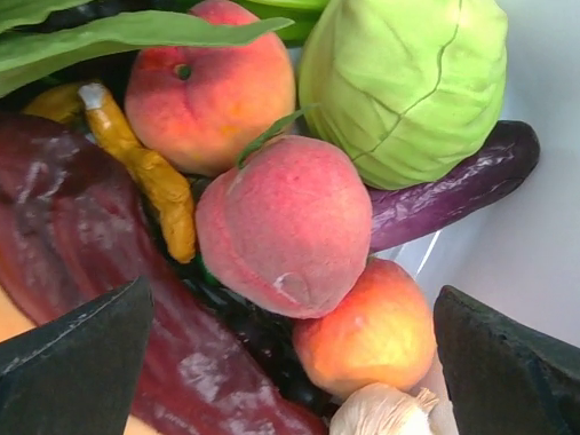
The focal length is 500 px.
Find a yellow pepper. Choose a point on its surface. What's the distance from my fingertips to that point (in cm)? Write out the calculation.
Where the fingertips would meet: at (290, 296), depth ≈ 14.9 cm
Yellow pepper: at (161, 183), depth ≈ 20.7 cm
Forward = object depth − fingertip depth = 20.7 − 14.9 = 5.8 cm
Right of the fingertips ≈ -5.4 cm
Down from the fingertips ≈ -4.0 cm
Distance = √(forward² + right² + down²) = √(5.8² + (-5.4)² + (-4.0)²) = 8.9 cm
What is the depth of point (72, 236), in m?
0.200
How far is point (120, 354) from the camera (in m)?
0.126
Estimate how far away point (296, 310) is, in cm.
20.5
